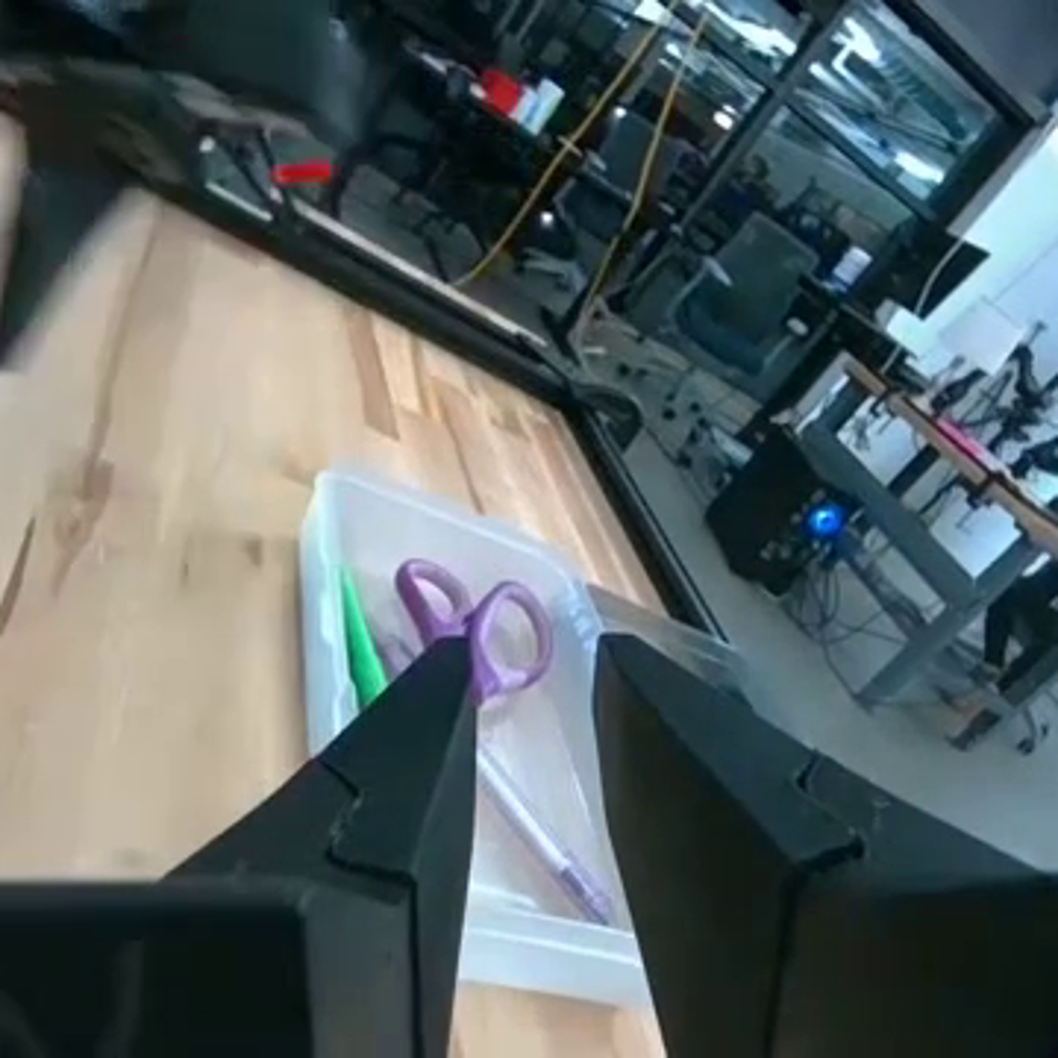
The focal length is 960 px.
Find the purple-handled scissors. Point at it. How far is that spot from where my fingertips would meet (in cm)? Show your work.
Where the fingertips would meet: pixel (556, 692), depth ≈ 10.9 cm
Purple-handled scissors: pixel (474, 612), depth ≈ 41.2 cm
Forward = object depth − fingertip depth = 41.2 − 10.9 = 30.3 cm
Right of the fingertips ≈ -0.6 cm
Down from the fingertips ≈ 1.7 cm
Straight-line distance = √(forward² + right² + down²) = √(30.3² + (-0.6)² + 1.7²) = 30.4 cm
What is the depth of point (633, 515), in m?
0.66
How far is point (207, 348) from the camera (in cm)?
51.0
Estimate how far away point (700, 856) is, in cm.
7.7
